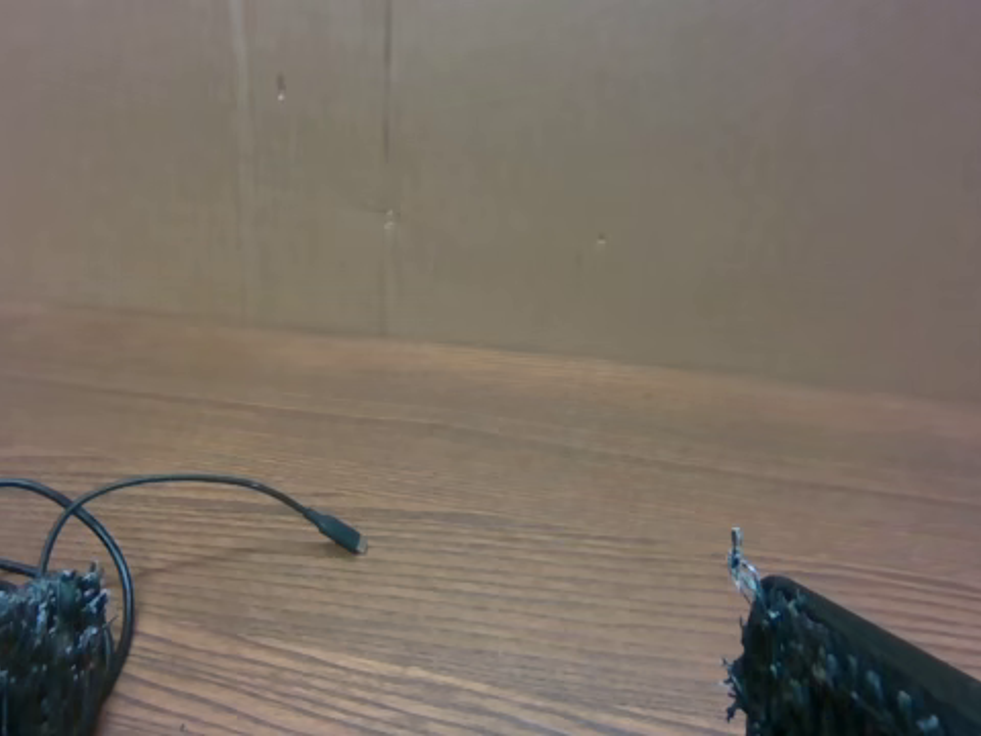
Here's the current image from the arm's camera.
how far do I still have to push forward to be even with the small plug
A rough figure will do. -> 9in.
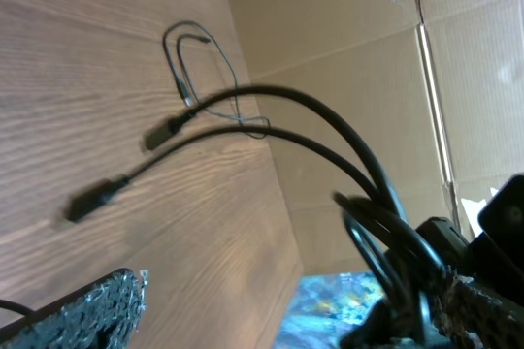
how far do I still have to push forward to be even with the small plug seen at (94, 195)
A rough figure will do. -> 9in.
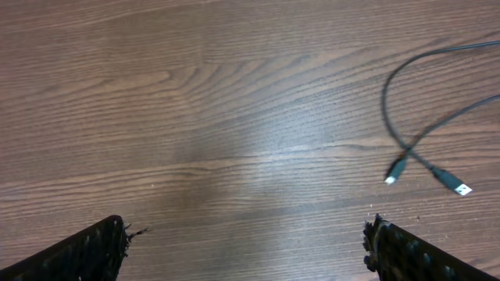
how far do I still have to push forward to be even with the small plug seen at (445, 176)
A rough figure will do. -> 8in.
